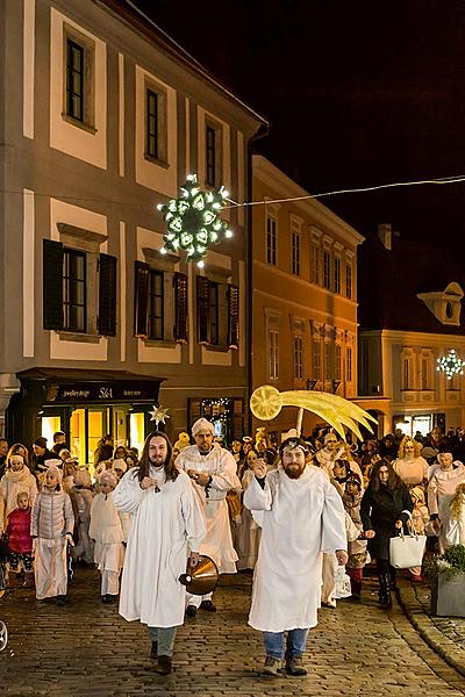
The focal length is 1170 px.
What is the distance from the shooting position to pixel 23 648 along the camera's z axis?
1102cm

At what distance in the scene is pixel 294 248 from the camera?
3784 centimetres

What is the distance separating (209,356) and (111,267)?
6431 mm

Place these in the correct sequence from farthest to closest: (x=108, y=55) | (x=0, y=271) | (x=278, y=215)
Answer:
(x=278, y=215) > (x=108, y=55) > (x=0, y=271)

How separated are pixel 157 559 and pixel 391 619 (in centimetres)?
391

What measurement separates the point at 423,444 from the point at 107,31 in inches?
479

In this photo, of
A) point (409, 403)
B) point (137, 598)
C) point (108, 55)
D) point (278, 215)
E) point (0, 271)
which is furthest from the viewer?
point (409, 403)

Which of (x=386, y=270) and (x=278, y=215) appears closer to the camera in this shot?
(x=278, y=215)

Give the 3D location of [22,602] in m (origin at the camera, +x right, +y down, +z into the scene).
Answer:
(-2.47, 2.99, 13.77)

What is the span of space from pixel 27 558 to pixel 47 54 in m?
10.2

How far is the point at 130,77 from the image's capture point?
81.5 feet

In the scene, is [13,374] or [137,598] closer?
[137,598]

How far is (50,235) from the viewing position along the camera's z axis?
21312 mm

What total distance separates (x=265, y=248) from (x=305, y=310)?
593 cm

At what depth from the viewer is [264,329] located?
34.1 metres

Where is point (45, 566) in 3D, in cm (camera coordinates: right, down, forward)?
(-220, 257, 1375)

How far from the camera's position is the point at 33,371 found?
20.4m

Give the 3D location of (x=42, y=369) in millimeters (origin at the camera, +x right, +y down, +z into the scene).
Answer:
(-3347, 379, 20562)

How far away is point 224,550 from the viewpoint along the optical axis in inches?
533

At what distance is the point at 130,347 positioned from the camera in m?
24.8

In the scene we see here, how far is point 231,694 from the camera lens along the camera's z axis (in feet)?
30.6

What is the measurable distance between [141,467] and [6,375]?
10.1 meters

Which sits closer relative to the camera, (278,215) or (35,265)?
(35,265)
